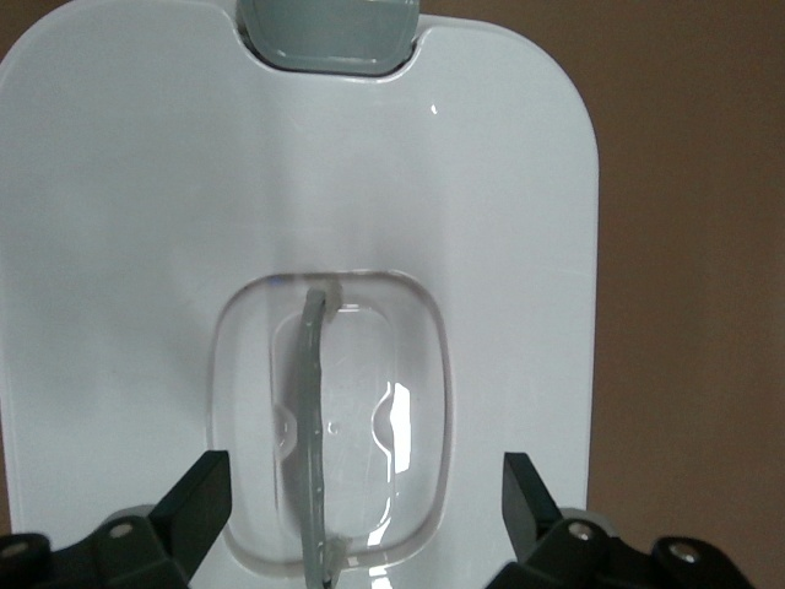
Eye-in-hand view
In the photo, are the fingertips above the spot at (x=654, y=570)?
yes
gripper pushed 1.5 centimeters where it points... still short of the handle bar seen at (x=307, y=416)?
yes
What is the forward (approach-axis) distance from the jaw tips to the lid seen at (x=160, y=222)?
1.5 centimeters
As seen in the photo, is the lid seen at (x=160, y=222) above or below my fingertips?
above
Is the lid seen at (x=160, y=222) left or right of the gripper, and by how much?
left 7.5 centimeters
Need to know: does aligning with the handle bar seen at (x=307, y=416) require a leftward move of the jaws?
yes
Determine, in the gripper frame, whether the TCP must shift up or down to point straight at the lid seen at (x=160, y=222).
up
